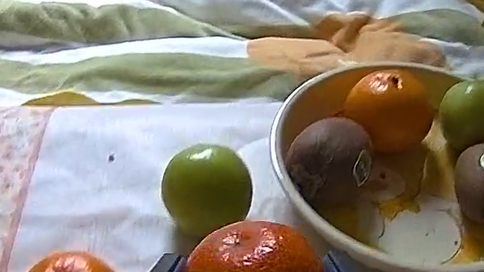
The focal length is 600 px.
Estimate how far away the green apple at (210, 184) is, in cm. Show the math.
True size ~ 5.3 cm
Edge pixels: (166, 207), (246, 167)
Apparent size = sqrt((246 - 166)**2 + (207 - 167)**2) = 89 px
Depth = focal length * true size / apparent size = 600 * 5.3 / 89 = 35.7 cm
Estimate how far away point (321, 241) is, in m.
0.367
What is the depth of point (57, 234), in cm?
36.3
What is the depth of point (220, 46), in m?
0.826
